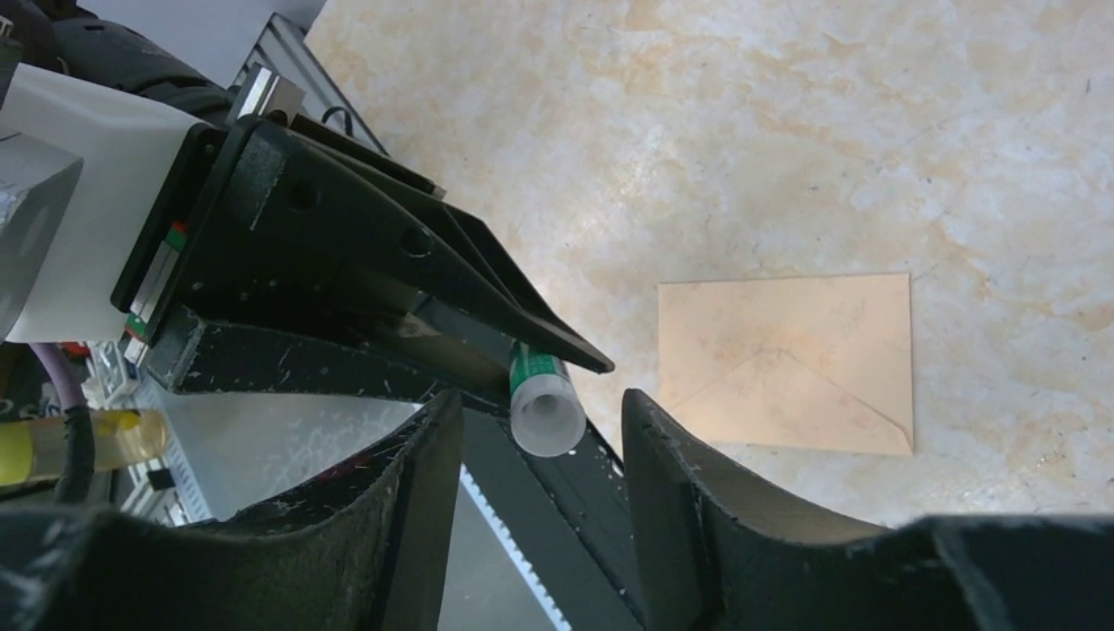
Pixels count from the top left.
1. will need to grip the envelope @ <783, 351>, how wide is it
4.3 inches.
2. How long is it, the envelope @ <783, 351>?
6.3 inches.
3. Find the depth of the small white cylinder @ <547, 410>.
6.0 inches.
